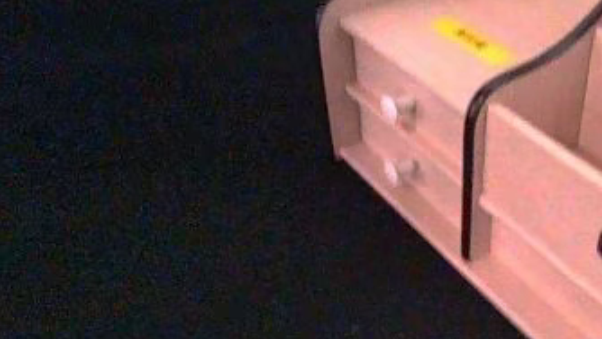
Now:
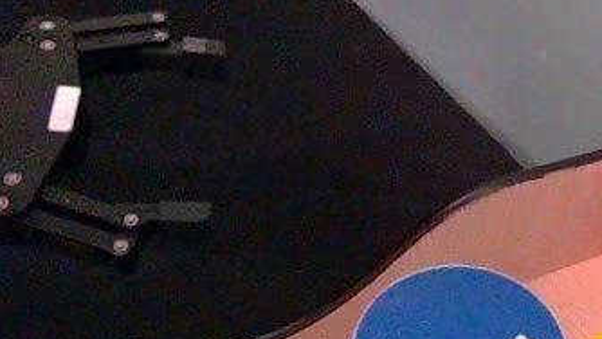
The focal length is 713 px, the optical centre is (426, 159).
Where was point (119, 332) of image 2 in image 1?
[239, 78]
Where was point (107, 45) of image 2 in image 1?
out of view
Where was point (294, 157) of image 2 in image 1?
out of view
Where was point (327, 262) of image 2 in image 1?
hidden
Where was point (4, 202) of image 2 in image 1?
out of view
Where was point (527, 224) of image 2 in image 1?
out of view
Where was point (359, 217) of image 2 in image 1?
hidden
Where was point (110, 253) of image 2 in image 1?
out of view
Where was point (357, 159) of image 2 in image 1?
out of view
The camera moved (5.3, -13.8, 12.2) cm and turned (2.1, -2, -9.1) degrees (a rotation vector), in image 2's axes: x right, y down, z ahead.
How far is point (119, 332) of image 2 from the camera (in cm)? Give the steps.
Same point in image 1: (239, 78)
Lens distortion: small
Corrected for the turn = (239, 78) rotated by (-2.1, 2, 9.1) degrees = (279, 79)
Parallax in y = 79 - 332 = -253 px
Pixels from centre = 79 - 159 = -80 px
Depth = (focal length · move down - pixels from centre · move ahead) / parallax = (713 · (-13.8) - (-80) · 12.2) / (-253) = (-9839.4 - (-976)) / (-253) = -8863.4 / (-253) = 35.0 cm
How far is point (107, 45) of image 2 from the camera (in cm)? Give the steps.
Same point in image 1: out of view, so can't triangulate
Estimated depth ≈ 28.2 cm
